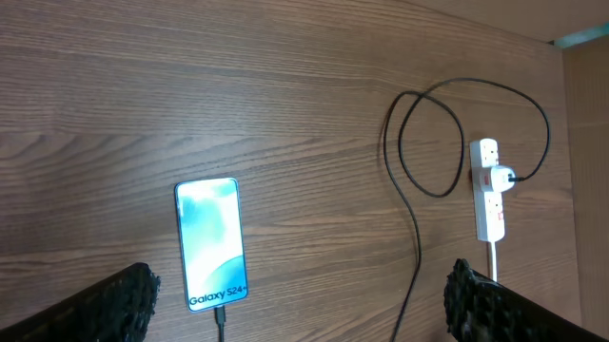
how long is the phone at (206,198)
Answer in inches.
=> About 6.2 in
